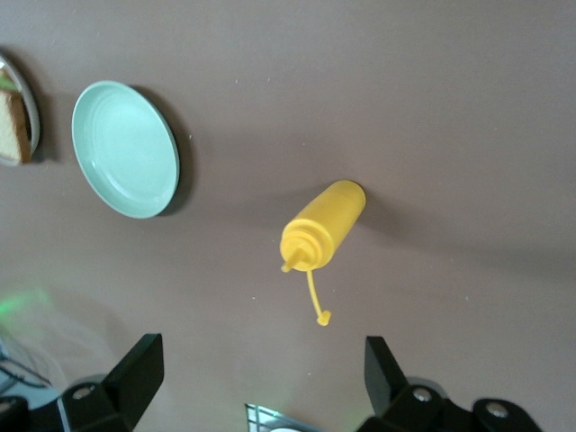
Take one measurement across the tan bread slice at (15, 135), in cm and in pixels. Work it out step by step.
Actual span ≈ 10.7 cm
Opposite edges: (15, 92), (15, 160)
Apparent span = 160 - 92 = 68 px
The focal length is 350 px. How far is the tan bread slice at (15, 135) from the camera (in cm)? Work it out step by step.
Distance = focal length * actual span / apparent span = 350 * 10.7 / 68 = 55.1 cm
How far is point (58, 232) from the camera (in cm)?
69.0
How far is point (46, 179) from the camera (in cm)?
64.2
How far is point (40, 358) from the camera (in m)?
0.935
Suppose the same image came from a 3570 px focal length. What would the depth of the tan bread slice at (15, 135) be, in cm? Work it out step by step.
Distance = focal length * actual span / apparent span = 3570 * 10.7 / 68 = 561.8 cm
